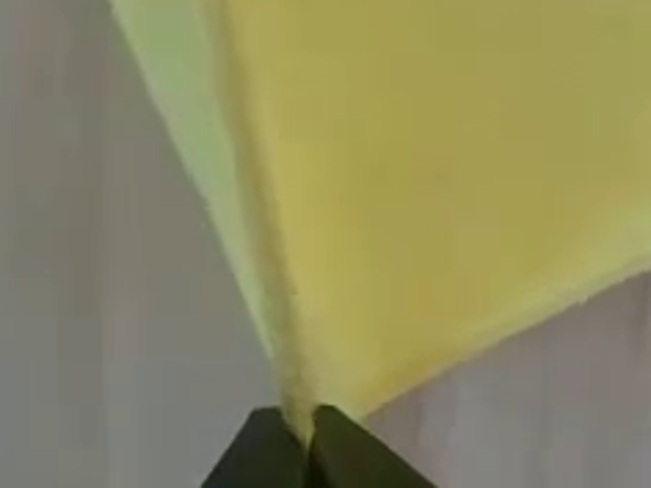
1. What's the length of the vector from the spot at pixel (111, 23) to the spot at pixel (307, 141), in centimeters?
5.5 centimetres
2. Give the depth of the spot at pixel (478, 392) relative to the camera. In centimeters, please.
22.7 centimetres
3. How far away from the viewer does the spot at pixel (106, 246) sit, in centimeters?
21.4 centimetres
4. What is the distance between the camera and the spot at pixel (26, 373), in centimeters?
21.7 centimetres
